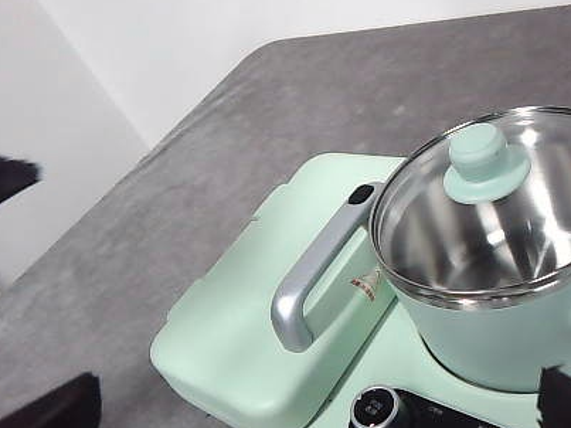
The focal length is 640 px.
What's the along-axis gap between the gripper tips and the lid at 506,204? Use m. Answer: 0.239 m
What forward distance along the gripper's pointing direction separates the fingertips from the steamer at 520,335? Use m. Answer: 0.193 m
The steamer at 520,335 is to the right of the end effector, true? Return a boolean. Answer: true
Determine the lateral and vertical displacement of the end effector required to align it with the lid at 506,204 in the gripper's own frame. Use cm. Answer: 10.5 cm to the right, 4.0 cm down
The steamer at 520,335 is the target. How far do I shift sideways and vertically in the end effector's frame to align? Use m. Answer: 0.106 m to the right, 0.098 m down
